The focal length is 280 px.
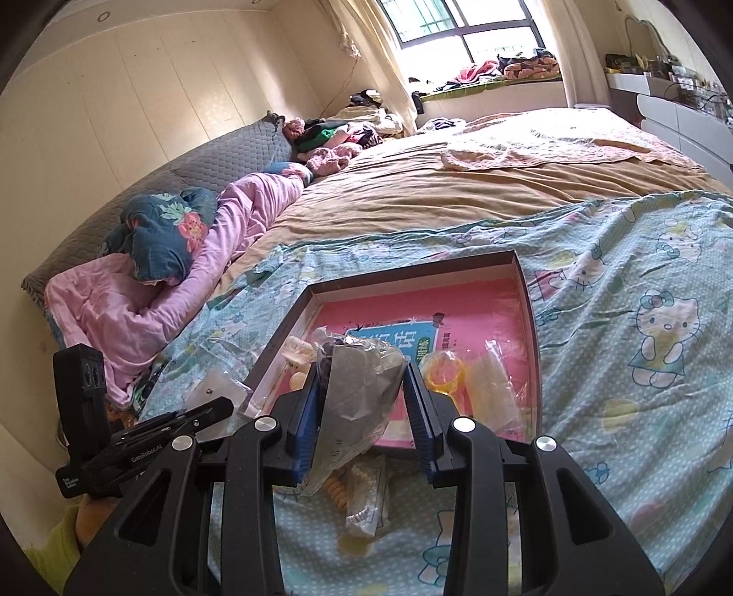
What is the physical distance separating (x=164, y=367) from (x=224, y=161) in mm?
1536

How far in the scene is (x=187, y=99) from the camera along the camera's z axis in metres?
1.355

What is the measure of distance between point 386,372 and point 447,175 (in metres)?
0.723

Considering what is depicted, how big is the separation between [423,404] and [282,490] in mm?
213

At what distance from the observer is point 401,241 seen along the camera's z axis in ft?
1.642

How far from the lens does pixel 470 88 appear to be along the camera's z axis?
6.328 feet

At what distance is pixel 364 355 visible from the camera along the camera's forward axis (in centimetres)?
10.4

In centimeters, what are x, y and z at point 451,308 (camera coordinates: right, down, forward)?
(10.2, 0.8, 31.7)

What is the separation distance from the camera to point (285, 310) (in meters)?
0.472

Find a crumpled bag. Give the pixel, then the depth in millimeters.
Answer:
[358,390], 105 millimeters

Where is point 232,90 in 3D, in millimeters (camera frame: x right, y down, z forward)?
(-1104, -1773, 1662)

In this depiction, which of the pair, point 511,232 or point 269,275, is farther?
point 269,275

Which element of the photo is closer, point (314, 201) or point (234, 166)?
point (314, 201)

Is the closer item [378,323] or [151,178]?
[378,323]

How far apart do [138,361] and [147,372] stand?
49 mm

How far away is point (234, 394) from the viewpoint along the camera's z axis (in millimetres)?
211

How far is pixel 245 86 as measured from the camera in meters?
1.758

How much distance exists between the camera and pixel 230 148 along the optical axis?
1.565m
